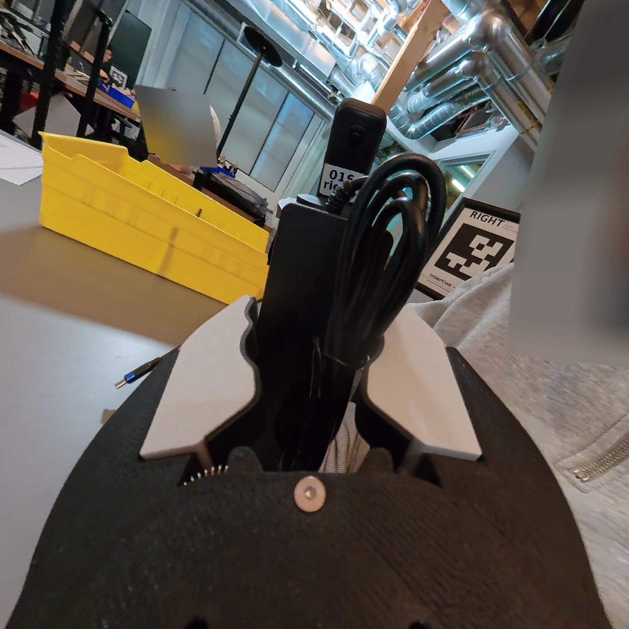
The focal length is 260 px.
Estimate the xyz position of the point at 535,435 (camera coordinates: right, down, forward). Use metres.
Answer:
(0.188, 0.103, 0.224)

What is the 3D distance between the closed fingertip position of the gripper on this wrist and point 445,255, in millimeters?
811

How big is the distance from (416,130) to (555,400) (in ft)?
14.286

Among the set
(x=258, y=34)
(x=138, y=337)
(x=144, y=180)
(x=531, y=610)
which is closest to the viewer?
(x=531, y=610)

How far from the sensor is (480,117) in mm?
3122

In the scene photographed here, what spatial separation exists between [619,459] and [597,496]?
0.033m

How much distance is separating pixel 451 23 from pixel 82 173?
11.934 feet

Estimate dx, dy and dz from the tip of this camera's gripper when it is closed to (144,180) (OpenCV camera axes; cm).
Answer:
(-29.8, -22.9, 32.2)

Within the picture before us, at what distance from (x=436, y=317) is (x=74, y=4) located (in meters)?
1.437

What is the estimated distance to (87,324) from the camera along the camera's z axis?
0.781 feet

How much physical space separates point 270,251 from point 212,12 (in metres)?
7.146

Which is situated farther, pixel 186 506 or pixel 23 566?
pixel 23 566

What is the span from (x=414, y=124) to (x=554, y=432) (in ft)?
14.524

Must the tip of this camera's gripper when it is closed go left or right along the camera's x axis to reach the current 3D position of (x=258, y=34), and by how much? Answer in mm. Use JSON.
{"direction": "left", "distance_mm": 525}

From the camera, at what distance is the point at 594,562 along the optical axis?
15.3 centimetres

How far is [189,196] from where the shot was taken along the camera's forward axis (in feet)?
1.624

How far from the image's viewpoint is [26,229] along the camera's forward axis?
0.978 ft

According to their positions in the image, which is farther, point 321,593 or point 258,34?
point 258,34

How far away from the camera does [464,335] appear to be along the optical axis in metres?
0.324

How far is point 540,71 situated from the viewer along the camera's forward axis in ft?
6.322

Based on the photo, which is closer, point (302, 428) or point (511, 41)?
point (302, 428)

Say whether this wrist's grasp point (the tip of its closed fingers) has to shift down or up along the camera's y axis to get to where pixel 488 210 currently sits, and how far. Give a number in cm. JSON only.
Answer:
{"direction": "up", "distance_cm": 29.3}

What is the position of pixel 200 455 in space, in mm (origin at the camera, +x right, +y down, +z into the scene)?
(-27, 33, 62)

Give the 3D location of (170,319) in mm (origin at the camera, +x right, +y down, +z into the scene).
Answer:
(-168, 6, 309)

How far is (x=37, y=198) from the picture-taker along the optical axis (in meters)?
0.366

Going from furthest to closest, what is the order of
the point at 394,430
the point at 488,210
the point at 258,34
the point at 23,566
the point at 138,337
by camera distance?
1. the point at 258,34
2. the point at 488,210
3. the point at 138,337
4. the point at 23,566
5. the point at 394,430

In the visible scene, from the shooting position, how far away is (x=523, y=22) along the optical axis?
2.304m
